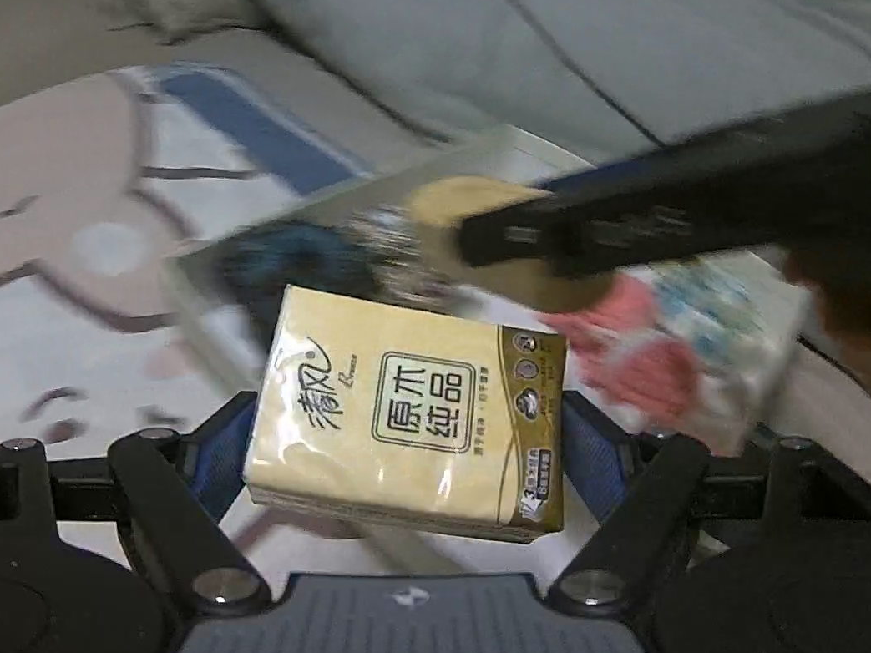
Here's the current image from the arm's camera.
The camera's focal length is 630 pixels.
Would the yellow tissue pack make it through a 2 in-wide passage? (Y/N)
Answer:
N
